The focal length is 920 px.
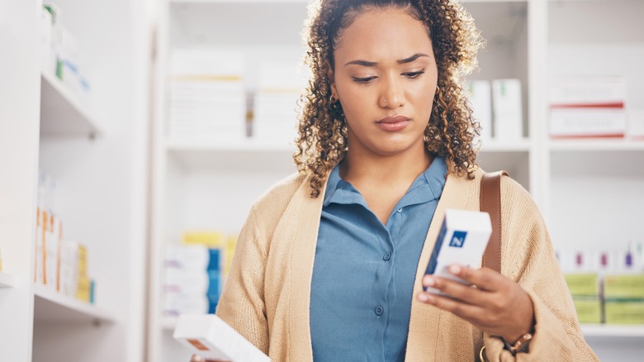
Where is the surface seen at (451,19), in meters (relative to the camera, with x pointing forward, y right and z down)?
(1.61, 0.22, -0.28)

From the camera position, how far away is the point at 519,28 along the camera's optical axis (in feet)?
10.0

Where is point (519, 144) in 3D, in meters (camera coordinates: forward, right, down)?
(2.84, 0.61, -0.11)

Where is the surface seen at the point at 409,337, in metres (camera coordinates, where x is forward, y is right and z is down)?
(1.42, 0.13, 0.24)

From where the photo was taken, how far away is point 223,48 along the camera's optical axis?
3.30 metres

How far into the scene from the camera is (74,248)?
2.39 m

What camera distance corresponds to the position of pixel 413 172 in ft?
5.21

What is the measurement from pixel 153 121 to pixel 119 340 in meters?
0.70

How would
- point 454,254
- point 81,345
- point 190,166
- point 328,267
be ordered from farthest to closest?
1. point 190,166
2. point 81,345
3. point 328,267
4. point 454,254

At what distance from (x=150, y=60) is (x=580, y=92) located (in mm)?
1367

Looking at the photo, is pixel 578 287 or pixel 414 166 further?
pixel 578 287

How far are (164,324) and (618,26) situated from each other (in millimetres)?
1841

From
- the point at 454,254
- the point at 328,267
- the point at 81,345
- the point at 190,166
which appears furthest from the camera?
the point at 190,166

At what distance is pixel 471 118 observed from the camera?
5.41ft

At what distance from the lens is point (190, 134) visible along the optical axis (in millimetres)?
2928

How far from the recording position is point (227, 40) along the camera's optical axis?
10.8ft

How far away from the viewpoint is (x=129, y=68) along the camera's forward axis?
8.83ft

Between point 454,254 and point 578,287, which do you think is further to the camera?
point 578,287

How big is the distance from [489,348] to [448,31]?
57 centimetres

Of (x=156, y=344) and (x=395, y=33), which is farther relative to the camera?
(x=156, y=344)

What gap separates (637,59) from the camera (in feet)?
10.6

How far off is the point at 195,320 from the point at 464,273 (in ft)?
1.15

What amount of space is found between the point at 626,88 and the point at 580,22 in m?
0.28
